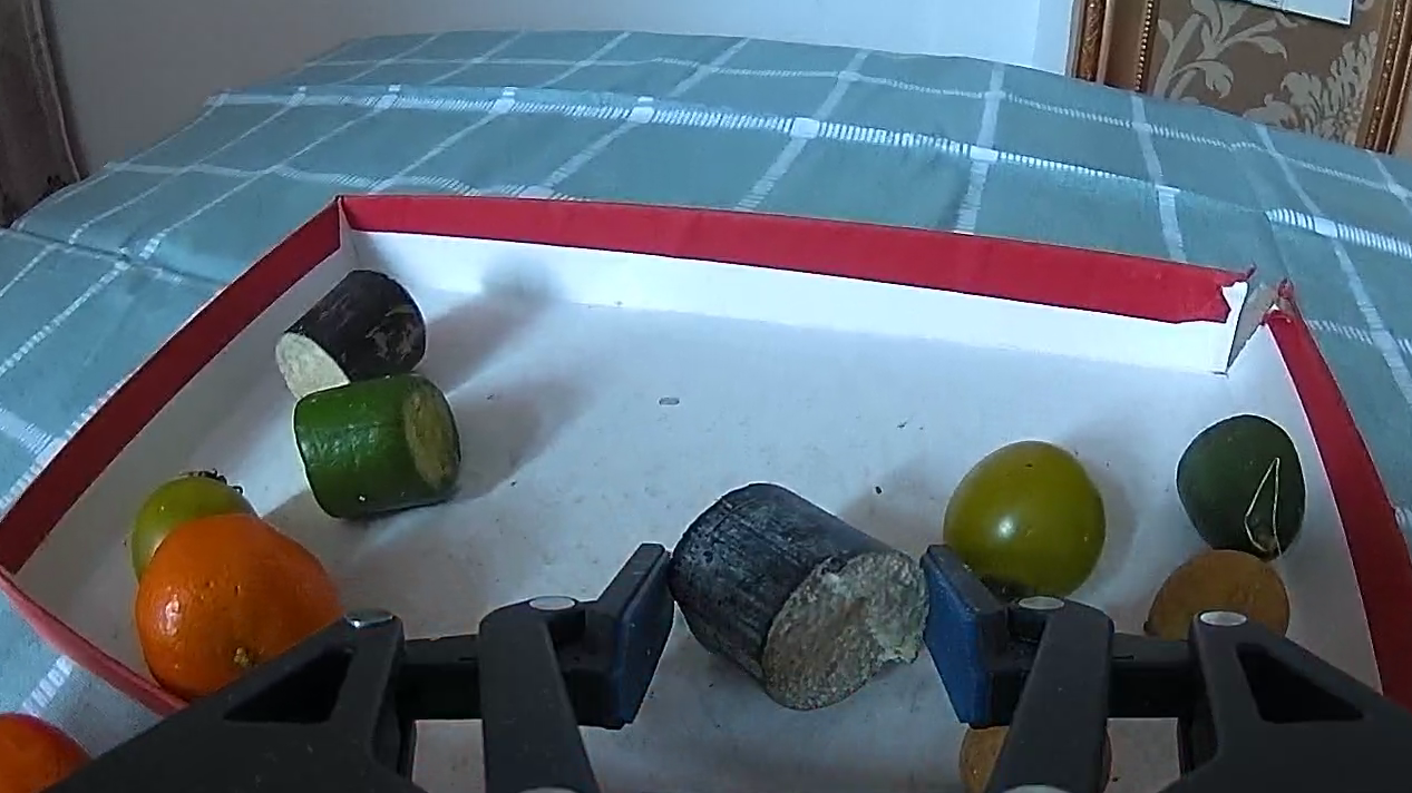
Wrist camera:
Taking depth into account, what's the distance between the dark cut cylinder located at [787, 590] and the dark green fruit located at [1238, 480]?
11.0 cm
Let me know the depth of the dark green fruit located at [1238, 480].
16.7 cm
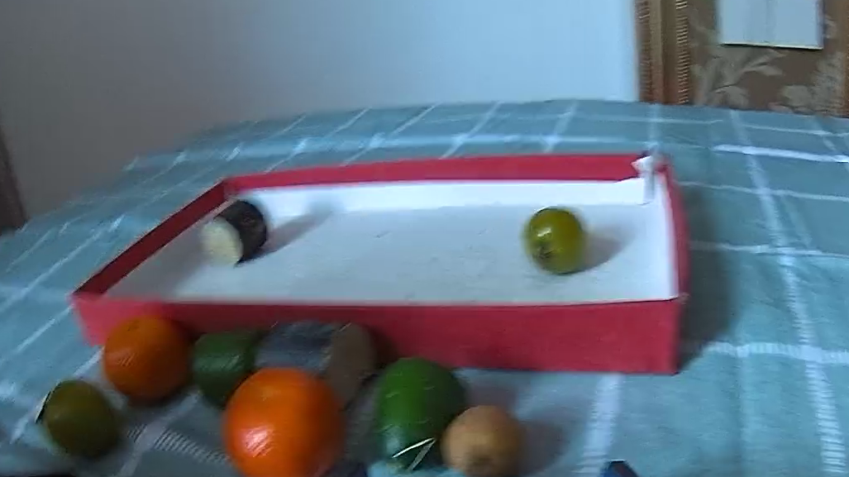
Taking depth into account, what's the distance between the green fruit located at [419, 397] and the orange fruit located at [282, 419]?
4.7 cm
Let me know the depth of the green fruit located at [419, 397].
20.9 cm
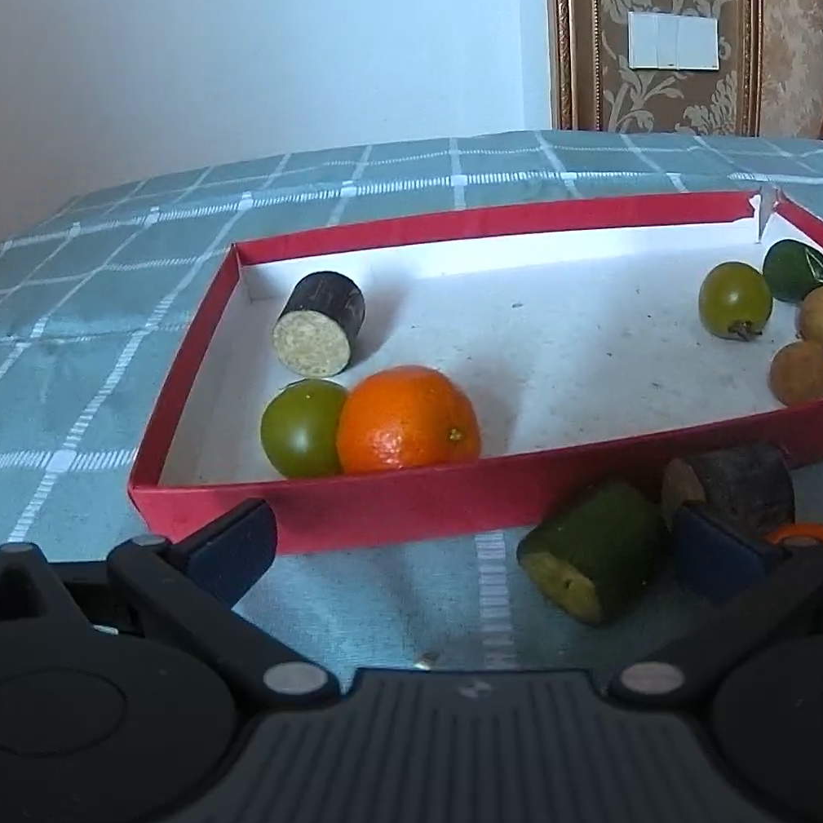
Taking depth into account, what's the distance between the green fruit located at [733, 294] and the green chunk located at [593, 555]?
15.7 cm
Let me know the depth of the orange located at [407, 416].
16.5 cm
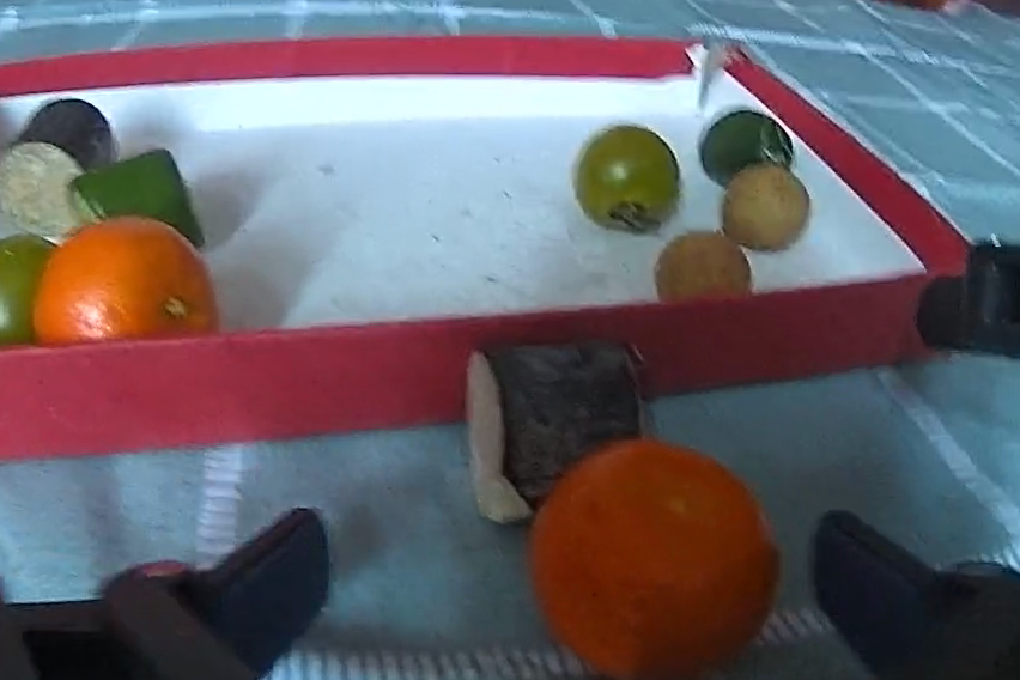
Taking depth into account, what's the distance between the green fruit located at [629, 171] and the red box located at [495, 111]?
9.8 cm
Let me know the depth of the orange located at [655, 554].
13.8 cm
